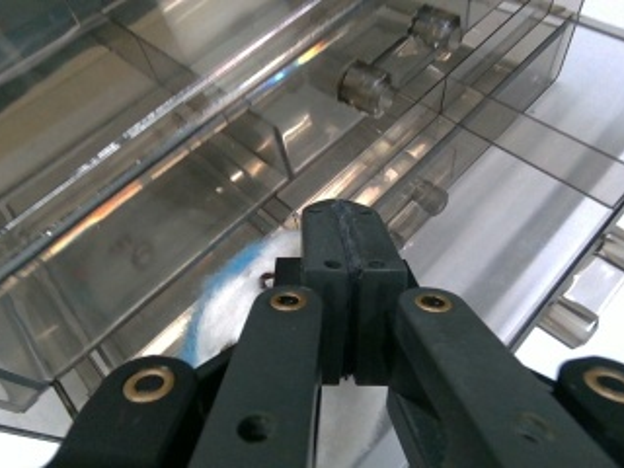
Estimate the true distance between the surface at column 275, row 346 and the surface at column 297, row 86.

5.6cm.

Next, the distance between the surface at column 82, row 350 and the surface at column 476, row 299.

12.7cm.

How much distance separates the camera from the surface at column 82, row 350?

9.0cm.

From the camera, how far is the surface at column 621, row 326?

14.2cm.

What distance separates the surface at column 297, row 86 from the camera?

9.0cm.

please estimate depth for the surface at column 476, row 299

15.5cm.

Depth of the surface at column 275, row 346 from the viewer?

6.1cm.

